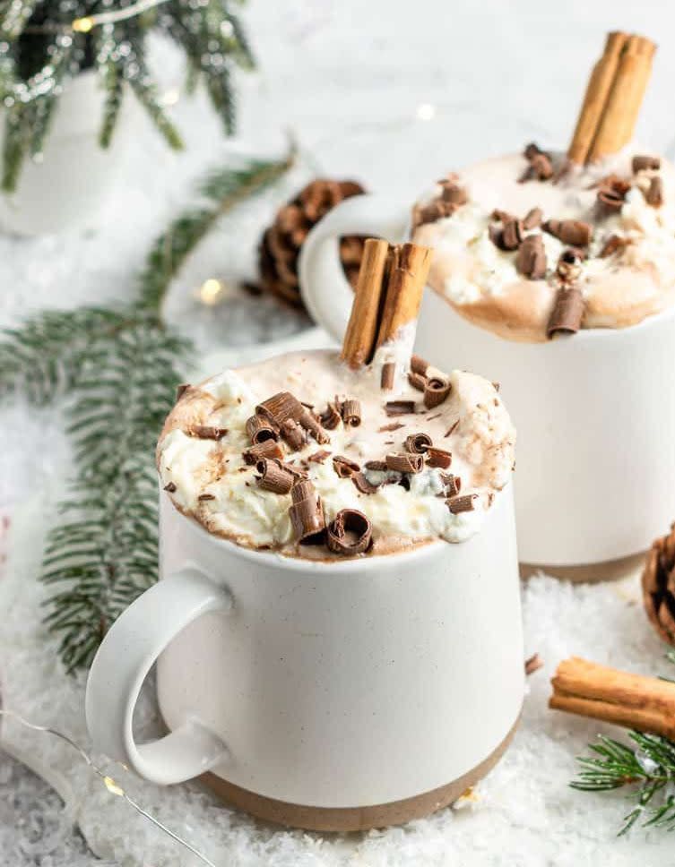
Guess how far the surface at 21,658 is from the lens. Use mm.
Approximately 549 mm.

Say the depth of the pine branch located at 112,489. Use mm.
Approximately 586 mm.

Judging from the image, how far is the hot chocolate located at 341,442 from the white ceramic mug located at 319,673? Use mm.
Approximately 59 mm.

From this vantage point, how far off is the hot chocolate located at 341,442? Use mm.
Approximately 497 mm.

